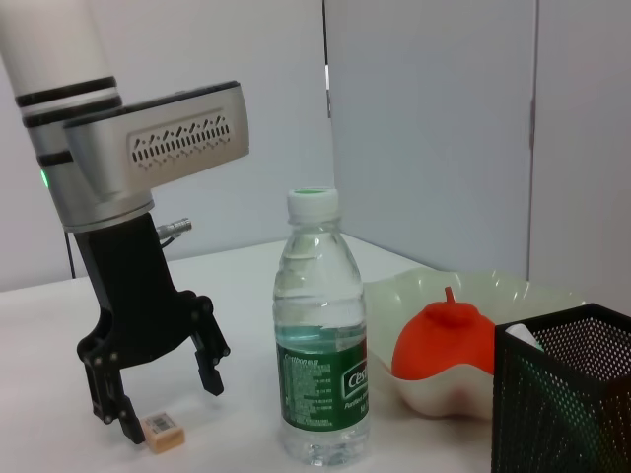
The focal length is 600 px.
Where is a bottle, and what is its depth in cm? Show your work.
Position in the image: (320, 336)
Endpoints: (274, 330), (365, 324)
Apparent size = √((365 - 274)² + (330 - 324)²) = 91 px
Actual size ≈ 5.7 cm
Depth = focal length · actual size / apparent size = 600 · 5.7 / 91 = 37.6 cm
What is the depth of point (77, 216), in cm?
34.7
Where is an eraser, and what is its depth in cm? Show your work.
Position in the image: (163, 432)
Endpoints: (145, 437), (179, 426)
Apparent size = √((179 - 145)² + (437 - 426)²) = 36 px
Actual size ≈ 2.5 cm
Depth = focal length · actual size / apparent size = 600 · 2.5 / 36 = 41.7 cm
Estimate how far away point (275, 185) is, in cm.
92.7
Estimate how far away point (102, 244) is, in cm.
35.4
